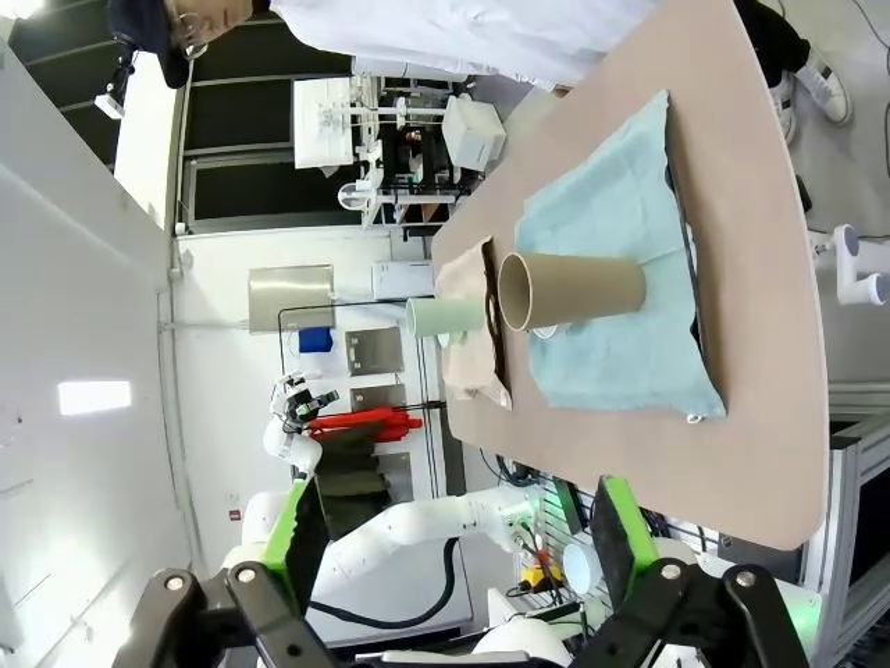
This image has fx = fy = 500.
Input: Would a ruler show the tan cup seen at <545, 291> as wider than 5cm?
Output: Yes
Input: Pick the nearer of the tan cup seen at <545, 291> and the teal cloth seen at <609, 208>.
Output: The tan cup
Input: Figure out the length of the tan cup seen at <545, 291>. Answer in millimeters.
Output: 174mm
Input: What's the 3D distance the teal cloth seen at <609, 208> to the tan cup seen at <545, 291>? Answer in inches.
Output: 7.4in
